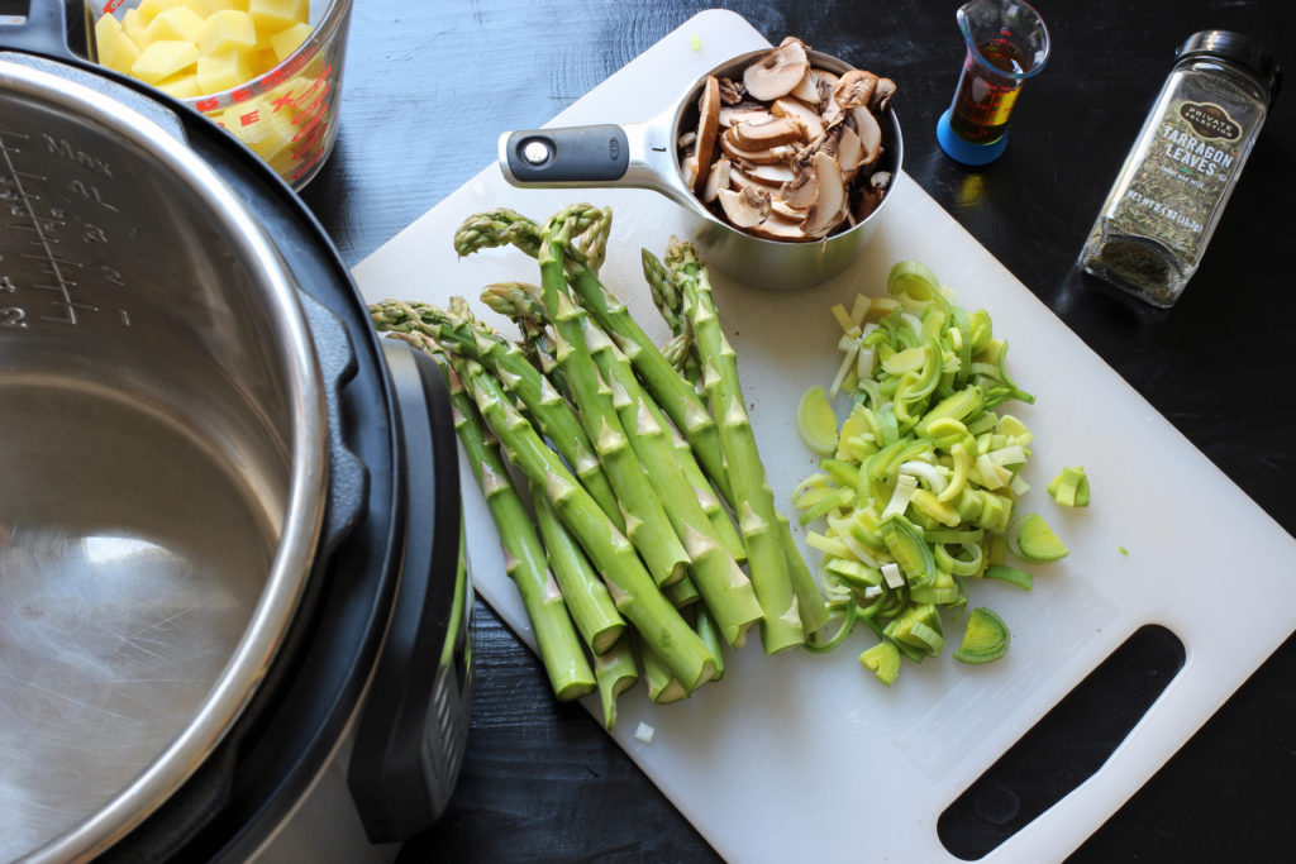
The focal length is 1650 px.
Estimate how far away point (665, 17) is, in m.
0.74
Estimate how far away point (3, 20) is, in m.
0.50
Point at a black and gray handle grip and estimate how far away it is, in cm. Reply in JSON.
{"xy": [565, 156], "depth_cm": 63.0}
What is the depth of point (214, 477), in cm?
58.5
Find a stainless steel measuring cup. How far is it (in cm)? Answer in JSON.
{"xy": [666, 176], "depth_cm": 63.6}
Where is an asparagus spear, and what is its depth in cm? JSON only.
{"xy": [741, 453], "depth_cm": 61.4}
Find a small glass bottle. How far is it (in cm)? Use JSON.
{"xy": [1183, 167], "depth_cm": 65.2}
